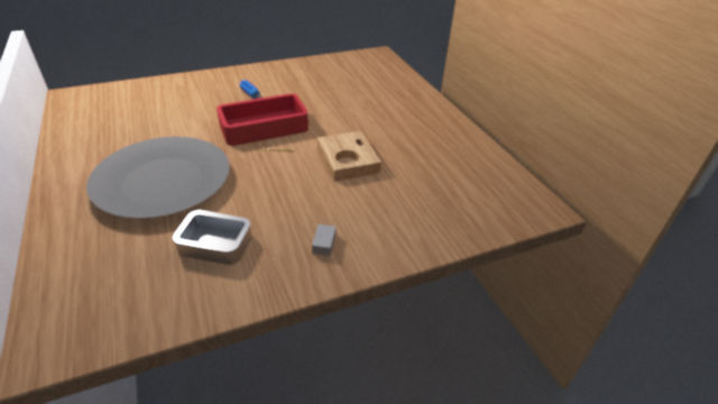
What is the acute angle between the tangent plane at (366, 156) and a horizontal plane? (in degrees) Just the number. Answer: 0
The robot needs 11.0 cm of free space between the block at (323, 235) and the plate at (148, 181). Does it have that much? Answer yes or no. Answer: yes
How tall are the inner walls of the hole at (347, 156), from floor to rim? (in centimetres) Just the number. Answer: 1.7
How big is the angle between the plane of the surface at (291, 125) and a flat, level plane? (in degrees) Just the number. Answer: 90
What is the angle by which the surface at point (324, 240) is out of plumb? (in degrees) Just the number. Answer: 89
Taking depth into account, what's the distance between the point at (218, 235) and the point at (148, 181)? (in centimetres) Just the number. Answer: 19.1
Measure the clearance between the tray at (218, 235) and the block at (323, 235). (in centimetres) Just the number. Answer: 9.6
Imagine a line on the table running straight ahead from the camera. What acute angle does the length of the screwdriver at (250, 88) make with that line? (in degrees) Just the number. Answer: 40
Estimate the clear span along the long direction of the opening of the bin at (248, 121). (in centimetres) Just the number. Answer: 14.9
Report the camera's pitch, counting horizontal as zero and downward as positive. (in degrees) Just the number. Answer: 40
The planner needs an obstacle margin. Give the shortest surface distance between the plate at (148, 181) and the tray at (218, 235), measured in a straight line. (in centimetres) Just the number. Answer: 2.2
